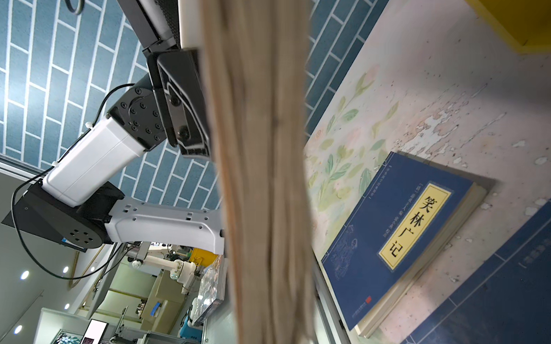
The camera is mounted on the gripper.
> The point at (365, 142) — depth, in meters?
~0.417 meters
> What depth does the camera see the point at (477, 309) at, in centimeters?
~18.9 centimeters
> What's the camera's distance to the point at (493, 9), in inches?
~9.2 inches
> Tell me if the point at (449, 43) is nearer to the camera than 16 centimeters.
no
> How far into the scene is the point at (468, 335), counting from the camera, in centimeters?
~18.5 centimeters
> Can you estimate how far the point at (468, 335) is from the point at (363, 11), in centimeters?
~64.0 centimeters
